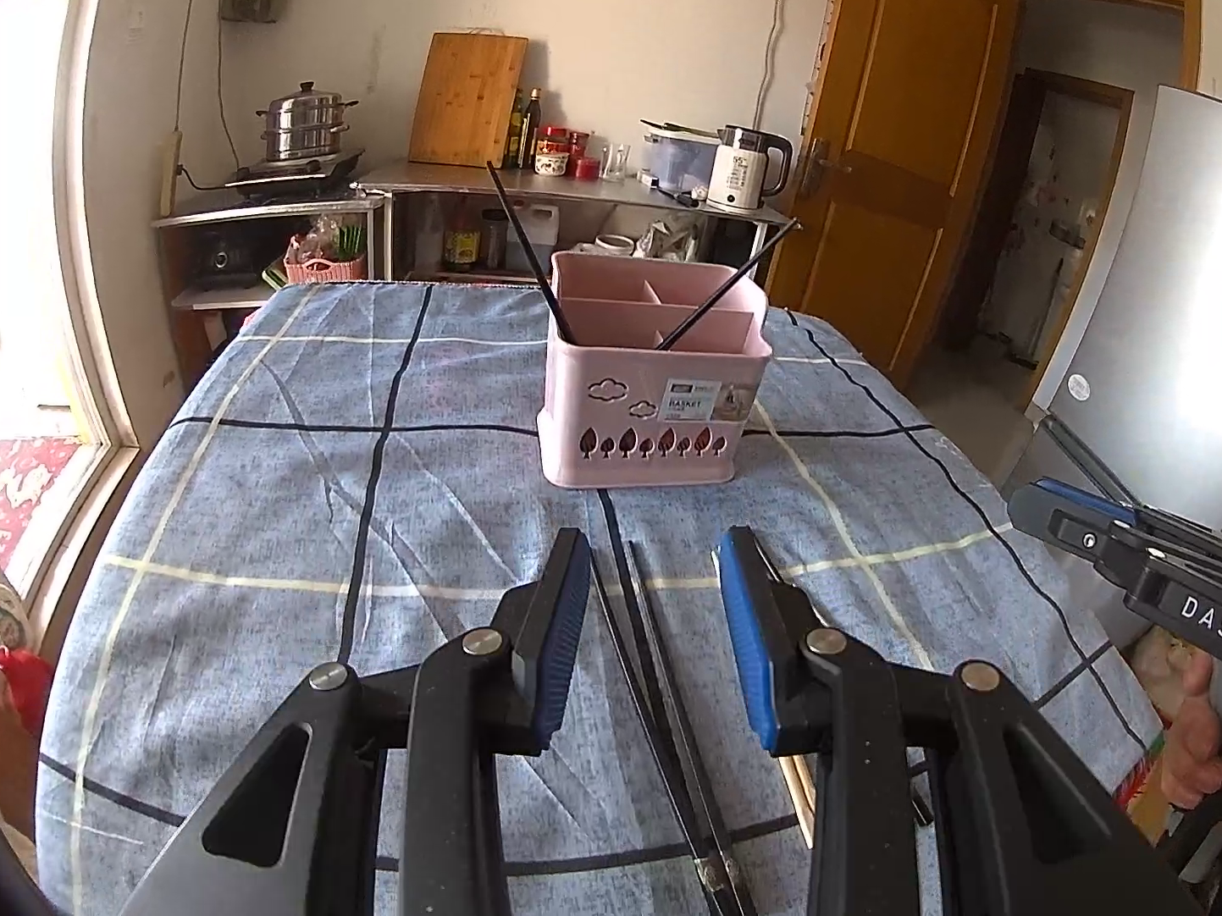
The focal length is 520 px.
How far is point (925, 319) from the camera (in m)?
1.86
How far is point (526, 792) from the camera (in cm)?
18.1
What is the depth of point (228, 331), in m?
1.22
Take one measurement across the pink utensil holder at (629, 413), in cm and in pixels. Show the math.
Actual size ≈ 17.2 cm
Edges: (645, 485), (666, 261)
Size in pixels = √((666 - 645)² + (485 - 261)²) = 225 px
